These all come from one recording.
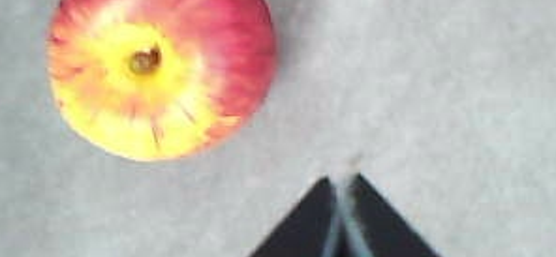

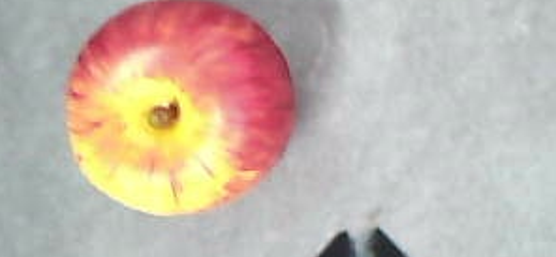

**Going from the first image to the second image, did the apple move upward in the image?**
no

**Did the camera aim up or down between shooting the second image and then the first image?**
down

